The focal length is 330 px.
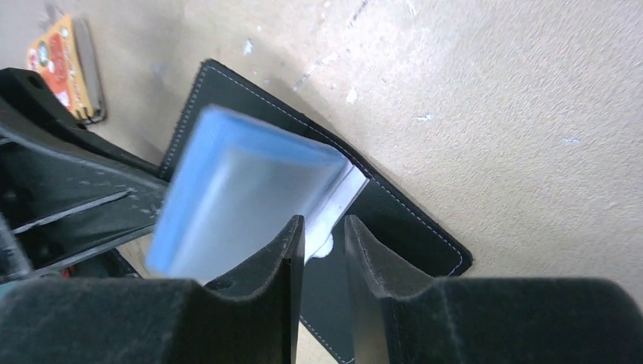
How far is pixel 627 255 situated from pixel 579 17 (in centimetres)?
8.6

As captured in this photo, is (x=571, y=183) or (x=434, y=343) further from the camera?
(x=571, y=183)

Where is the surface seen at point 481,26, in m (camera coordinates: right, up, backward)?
(0.060, 0.063, -0.127)

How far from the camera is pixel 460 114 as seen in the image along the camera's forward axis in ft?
0.449

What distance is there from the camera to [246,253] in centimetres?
16.5

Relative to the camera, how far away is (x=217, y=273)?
0.170 m

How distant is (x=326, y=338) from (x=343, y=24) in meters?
0.171

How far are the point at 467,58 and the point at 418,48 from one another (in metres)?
0.021

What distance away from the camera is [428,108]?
14.3cm

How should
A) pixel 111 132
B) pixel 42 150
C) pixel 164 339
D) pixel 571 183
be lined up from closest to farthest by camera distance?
pixel 164 339 → pixel 571 183 → pixel 42 150 → pixel 111 132

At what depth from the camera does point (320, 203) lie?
17.3cm

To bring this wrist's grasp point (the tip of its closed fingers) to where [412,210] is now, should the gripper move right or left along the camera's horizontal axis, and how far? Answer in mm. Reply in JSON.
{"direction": "right", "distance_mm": 41}

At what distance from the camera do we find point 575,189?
0.400ft

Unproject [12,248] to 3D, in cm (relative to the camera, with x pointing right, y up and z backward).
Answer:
(-14.4, -2.8, -14.9)

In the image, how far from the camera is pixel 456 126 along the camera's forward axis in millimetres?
139

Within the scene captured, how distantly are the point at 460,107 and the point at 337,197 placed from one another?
7.2cm

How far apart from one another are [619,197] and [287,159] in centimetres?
12.5

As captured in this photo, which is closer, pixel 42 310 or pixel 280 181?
pixel 42 310

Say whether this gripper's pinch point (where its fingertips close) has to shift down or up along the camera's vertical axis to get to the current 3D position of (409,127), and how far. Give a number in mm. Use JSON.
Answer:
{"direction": "up", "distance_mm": 42}

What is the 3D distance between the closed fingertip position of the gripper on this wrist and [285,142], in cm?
3.9

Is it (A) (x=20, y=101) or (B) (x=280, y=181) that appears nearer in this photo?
(B) (x=280, y=181)

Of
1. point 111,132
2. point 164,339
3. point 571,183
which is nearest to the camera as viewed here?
point 164,339

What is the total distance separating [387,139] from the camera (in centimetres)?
15.5

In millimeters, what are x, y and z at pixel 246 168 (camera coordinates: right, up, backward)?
(-34, 8, -137)

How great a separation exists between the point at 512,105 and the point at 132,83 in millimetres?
253

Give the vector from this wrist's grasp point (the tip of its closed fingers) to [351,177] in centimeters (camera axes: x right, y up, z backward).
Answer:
(1.4, 2.0, -1.6)

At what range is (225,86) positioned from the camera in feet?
0.519
